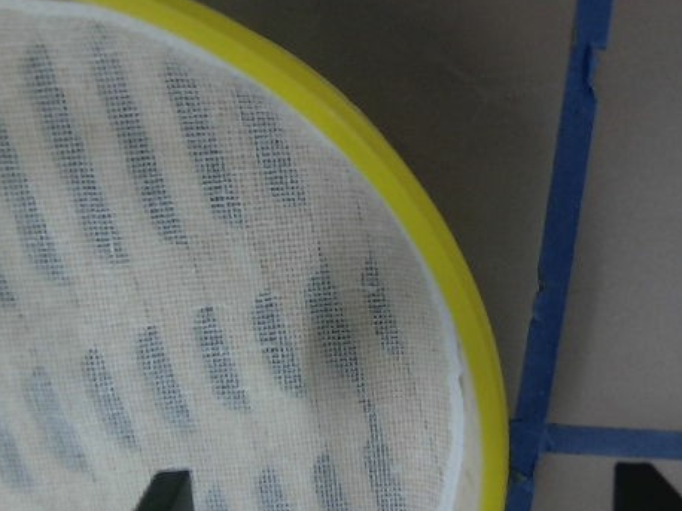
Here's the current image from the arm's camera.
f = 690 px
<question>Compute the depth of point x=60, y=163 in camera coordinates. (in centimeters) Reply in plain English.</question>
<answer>Point x=60, y=163 sits 17.3 centimeters from the camera.</answer>
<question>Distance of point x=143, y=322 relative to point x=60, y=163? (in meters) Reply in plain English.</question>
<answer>The estimated distance from point x=143, y=322 to point x=60, y=163 is 0.047 meters.</answer>
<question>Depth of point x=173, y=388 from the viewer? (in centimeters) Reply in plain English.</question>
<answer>Seen from the camera, point x=173, y=388 lies at a depth of 19.1 centimeters.</answer>
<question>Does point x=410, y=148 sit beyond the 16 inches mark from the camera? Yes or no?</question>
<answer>no</answer>
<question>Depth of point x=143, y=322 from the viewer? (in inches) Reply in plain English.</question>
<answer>From the lens, point x=143, y=322 is about 7.4 inches away.</answer>
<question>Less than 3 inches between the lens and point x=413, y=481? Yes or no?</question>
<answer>no</answer>
